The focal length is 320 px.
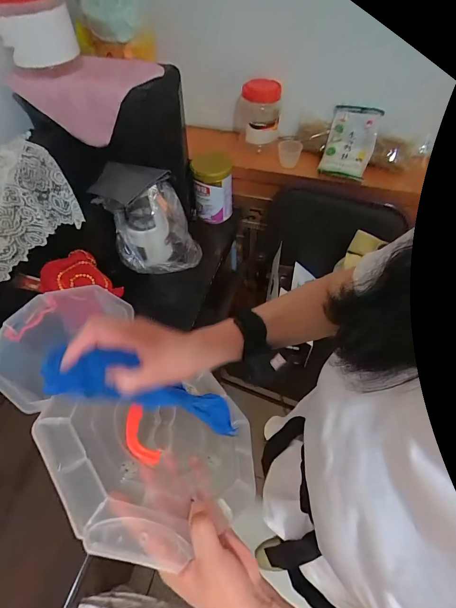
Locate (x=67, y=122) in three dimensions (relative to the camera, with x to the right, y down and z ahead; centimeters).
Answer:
(-42.0, -47.4, 83.8)

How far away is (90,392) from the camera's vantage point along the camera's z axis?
13.06 inches

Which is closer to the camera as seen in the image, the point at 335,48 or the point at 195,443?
the point at 195,443

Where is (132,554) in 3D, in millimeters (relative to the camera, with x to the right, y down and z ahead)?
(-81, 213, 274)

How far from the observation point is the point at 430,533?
215mm

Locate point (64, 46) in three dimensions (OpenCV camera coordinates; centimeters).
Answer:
(-41.8, -65.6, 81.8)

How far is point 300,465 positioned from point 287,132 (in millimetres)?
1127

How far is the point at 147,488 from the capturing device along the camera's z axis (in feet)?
1.041

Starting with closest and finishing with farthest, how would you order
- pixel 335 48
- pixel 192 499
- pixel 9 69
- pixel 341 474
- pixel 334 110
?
pixel 341 474 < pixel 192 499 < pixel 9 69 < pixel 335 48 < pixel 334 110

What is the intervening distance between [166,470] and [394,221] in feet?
3.462

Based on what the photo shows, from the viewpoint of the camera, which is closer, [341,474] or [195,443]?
[341,474]

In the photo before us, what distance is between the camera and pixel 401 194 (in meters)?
1.026

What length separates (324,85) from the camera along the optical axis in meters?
1.088

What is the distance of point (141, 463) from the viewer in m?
0.334

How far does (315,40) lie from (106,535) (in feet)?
4.184

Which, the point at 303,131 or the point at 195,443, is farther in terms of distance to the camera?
the point at 303,131

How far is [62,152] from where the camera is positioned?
91.5 cm

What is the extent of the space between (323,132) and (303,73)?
0.203m

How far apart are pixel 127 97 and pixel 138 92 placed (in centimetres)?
2.9

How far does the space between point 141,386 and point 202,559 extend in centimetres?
16.2

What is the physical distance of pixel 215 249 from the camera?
4.166 ft

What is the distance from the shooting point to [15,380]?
63.6cm

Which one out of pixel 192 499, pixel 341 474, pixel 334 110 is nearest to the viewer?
pixel 341 474
